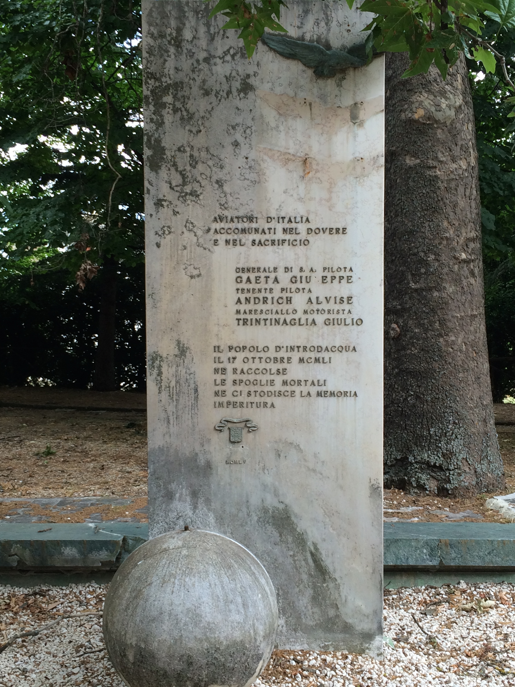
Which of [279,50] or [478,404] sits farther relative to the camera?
[478,404]

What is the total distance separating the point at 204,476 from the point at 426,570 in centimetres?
184

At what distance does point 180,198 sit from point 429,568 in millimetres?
2929

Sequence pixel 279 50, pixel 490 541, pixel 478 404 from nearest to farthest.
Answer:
1. pixel 279 50
2. pixel 490 541
3. pixel 478 404

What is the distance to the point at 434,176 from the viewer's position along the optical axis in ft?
19.5

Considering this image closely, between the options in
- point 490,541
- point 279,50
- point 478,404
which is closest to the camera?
point 279,50

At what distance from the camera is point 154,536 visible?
3514mm

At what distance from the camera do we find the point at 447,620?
3942 millimetres

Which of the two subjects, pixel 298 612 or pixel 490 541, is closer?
pixel 298 612

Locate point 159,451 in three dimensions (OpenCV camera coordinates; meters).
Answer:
(-0.54, 0.59, 3.49)

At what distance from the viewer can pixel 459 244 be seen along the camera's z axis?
5.95 metres

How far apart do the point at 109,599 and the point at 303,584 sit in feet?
3.72

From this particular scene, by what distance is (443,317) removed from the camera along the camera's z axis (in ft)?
19.2

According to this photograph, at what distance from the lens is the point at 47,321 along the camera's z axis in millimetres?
14263

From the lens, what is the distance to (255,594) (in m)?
2.89

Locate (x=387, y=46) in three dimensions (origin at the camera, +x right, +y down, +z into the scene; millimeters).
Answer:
(588, -1345, 2869)

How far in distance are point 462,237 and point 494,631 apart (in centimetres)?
352

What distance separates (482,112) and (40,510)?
25.0 feet

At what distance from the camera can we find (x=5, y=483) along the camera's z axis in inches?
254

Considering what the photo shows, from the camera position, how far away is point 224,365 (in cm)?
349

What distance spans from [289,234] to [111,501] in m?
3.28

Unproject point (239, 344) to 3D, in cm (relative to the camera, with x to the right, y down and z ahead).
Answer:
(-10, 0, 348)
